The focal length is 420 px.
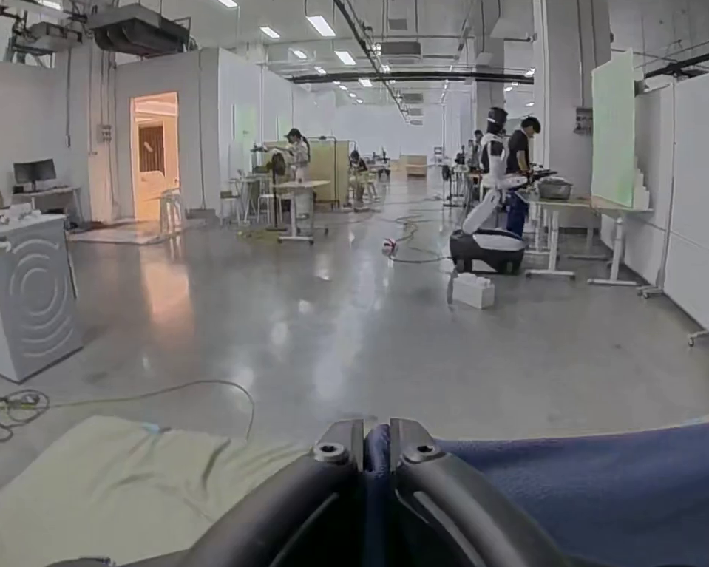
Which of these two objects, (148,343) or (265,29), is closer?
(148,343)

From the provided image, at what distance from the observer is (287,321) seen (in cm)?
290.8

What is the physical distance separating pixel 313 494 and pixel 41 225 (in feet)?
8.431

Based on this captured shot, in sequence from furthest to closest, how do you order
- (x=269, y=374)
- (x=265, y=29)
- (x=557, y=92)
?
(x=265, y=29)
(x=557, y=92)
(x=269, y=374)

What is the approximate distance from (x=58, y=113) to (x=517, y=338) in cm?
765.9

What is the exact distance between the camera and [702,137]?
2.116 m

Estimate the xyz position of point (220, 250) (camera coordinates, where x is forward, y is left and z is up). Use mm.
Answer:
(4827, 1585, 366)

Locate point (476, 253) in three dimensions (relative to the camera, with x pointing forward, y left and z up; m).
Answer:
(3.718, -1.109, 0.266)

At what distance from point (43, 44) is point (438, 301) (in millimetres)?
7222

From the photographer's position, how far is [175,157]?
259.08 inches

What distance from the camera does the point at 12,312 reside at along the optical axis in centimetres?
177.4

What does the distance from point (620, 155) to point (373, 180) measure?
4010 mm

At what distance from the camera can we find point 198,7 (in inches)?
235.42

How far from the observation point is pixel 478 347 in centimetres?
245.4

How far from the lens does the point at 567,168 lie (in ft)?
16.186

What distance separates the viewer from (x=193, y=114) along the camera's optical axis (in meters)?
6.296

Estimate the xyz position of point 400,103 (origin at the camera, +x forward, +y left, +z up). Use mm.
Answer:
(6409, -736, 2921)

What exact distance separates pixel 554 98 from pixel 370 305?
3.974 m

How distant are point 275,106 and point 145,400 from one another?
6.008 metres

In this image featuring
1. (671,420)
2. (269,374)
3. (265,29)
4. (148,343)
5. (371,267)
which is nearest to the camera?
(671,420)

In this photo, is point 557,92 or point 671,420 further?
point 557,92

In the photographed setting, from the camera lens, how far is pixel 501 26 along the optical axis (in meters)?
5.821
